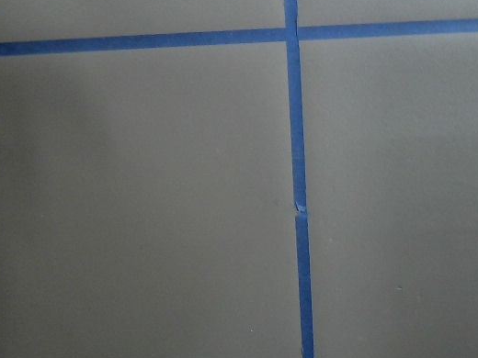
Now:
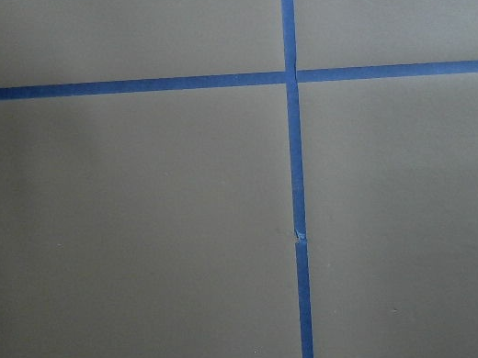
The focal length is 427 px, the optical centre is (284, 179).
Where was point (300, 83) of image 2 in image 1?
[301, 42]
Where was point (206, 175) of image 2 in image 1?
[198, 142]
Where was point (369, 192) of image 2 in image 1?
[375, 162]
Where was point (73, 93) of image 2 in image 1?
[52, 50]
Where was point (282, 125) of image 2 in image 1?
[282, 87]
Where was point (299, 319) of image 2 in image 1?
[298, 297]
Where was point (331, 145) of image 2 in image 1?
[334, 110]
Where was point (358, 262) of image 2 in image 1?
[361, 237]
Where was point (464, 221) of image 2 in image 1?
[477, 194]
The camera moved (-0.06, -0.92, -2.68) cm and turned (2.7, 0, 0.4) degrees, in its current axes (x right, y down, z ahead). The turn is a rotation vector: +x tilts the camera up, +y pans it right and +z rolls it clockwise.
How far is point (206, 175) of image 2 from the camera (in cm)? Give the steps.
Same point in image 1: (198, 142)
Lens distortion: small
Corrected for the turn = (198, 142) rotated by (-2.7, 0, -0.4) degrees = (198, 163)
Parallax in y = 163 - 175 = -12 px
Pixels from centre = 163 - 179 = -16 px
Depth = (focal length * move down - pixels from centre * move ahead) / parallax = (427 * (-0.92) - (-16) * (-2.68)) / (-12) = (-392.84 - 42.88) / (-12) = -435.72 / (-12) = 36.3 cm
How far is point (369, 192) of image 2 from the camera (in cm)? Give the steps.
Same point in image 1: (375, 162)
Lens distortion: small
Corrected for the turn = (375, 162) rotated by (-2.7, 0, -0.4) degrees = (375, 181)
Parallax in y = 181 - 192 = -11 px
Pixels from centre = 181 - 179 = 2 px
Depth = (focal length * move down - pixels from centre * move ahead) / parallax = (427 * (-0.92) - 2 * (-2.68)) / (-11) = (-392.84 - (-5.36)) / (-11) = -387.48 / (-11) = 35.2 cm
